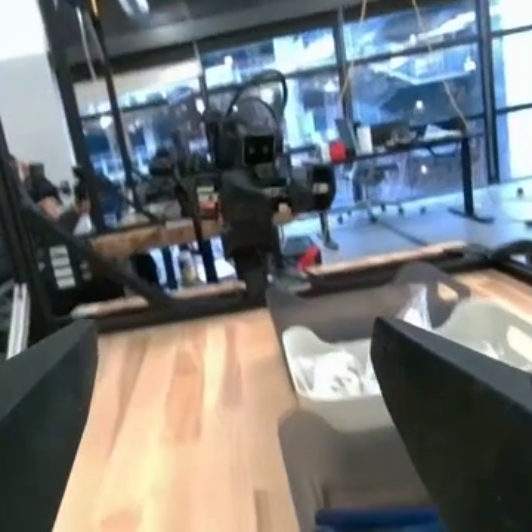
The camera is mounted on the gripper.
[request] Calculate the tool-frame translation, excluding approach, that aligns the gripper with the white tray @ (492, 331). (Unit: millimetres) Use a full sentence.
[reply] In the tool frame, pointing the fingers straight at the white tray @ (492, 331) calls for a shift of 249 mm right and 150 mm down.
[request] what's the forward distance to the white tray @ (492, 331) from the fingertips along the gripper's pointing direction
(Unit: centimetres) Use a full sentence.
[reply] In the gripper's forward direction, the gap from the tips to the white tray @ (492, 331) measures 28.4 cm.
